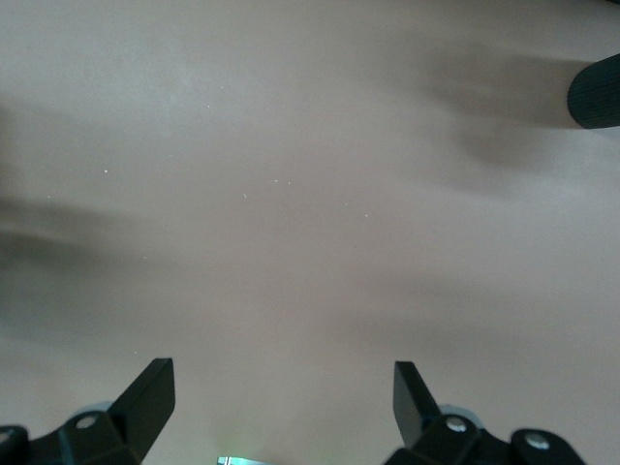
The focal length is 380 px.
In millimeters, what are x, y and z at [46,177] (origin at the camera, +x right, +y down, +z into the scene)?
(-419, -89, 586)

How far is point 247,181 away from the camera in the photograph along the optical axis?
0.586 metres

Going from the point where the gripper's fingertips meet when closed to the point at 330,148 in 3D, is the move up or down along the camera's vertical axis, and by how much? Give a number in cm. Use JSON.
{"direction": "up", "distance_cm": 19.1}

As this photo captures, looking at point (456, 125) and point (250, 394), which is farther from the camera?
point (250, 394)

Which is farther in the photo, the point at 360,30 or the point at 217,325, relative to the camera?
the point at 217,325

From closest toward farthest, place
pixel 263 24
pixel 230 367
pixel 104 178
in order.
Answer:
1. pixel 263 24
2. pixel 104 178
3. pixel 230 367

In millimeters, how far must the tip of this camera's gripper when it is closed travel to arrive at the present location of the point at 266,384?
533

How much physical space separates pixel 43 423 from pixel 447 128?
0.861m

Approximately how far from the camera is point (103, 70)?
1.822 ft

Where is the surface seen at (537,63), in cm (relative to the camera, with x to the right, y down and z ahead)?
(33.4, -25.3, 55.1)

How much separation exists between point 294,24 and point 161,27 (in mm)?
196

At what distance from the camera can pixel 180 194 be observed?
59.0 cm

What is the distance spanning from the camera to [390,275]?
614 millimetres

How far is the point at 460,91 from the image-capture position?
55.9 centimetres

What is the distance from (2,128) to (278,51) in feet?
1.445

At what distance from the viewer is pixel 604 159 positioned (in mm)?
577

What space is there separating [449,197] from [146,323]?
541 mm

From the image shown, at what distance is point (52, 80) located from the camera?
0.559 m

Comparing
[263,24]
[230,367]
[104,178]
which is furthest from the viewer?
[230,367]

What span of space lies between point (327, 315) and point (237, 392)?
0.214 meters

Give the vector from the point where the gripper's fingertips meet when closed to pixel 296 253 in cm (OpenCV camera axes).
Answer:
(-1.4, -2.9, 44.4)

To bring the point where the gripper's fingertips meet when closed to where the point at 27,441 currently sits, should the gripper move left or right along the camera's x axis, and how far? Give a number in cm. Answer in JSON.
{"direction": "left", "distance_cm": 7.4}

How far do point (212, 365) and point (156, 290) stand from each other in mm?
162

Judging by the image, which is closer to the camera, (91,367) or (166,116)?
(166,116)

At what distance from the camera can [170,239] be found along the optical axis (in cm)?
60.4

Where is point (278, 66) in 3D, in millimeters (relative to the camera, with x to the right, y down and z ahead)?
(-50, -249, 554)

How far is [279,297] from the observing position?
62.2cm
